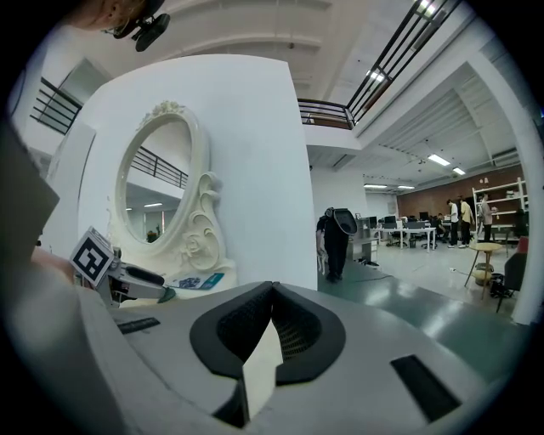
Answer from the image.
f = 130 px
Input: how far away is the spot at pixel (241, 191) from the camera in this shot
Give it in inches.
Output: 17.0
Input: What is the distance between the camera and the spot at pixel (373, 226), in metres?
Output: 4.059
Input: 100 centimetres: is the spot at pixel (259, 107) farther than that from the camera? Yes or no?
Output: no
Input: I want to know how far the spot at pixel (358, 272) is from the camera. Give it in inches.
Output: 78.2
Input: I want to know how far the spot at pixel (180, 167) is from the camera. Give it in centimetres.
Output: 43.3
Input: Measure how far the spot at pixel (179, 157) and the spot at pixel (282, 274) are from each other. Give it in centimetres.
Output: 61.1
